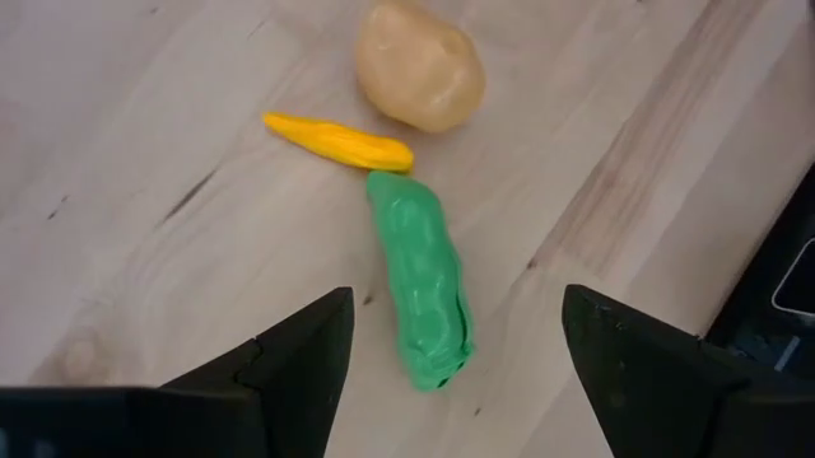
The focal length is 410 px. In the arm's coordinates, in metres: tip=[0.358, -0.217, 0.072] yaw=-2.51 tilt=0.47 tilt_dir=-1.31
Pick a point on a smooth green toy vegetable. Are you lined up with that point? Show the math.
Smooth green toy vegetable: pixel (434, 341)
Where the gripper would land: (415, 295)
Offset right in the image ~ 0.008 m
Offset up in the image ~ -0.018 m
Image right, in the arm's axes = (cos(yaw), sin(yaw)) = (cos(-2.51), sin(-2.51)) = (-0.807, -0.590)
Image up, in the arm's axes = (-sin(yaw), cos(yaw)) = (0.590, -0.807)
Move = offset right * image right + offset up * image up = 0.008 * (-0.807, -0.590) + (-0.018) * (0.590, -0.807) = (-0.017, 0.010) m
Goal = tip + move = (0.358, -0.217) + (-0.017, 0.010) = (0.341, -0.207) m
Distance to move = sqrt((-0.017)**2 + 0.010**2) = 0.01972 m
Lined up (within 0.02 m)? 0.01972 < 0.02, so yes
